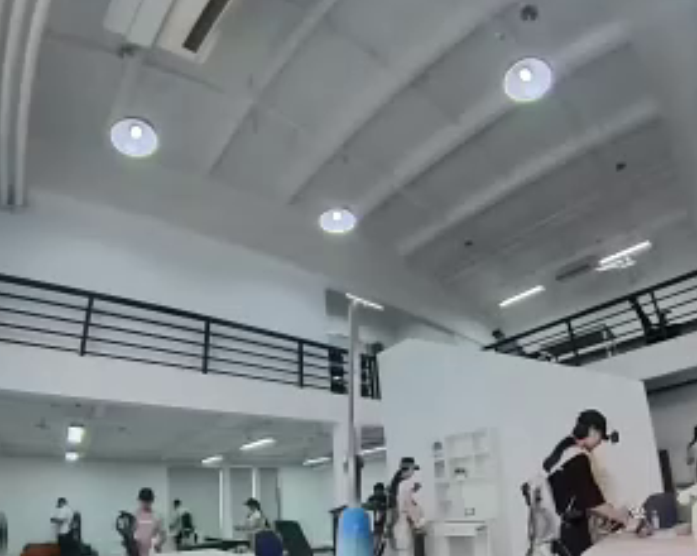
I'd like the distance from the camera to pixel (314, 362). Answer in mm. It's about 5664 millimetres away.
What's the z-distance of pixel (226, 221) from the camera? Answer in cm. Estimated at 566.6 centimetres.
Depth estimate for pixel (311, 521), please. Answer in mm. Pixel (311, 521) sits about 7079 millimetres away.
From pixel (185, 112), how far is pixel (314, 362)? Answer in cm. 383.5 centimetres
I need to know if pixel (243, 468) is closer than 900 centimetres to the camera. yes
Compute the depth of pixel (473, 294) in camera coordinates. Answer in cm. Maybe 831.0 centimetres.
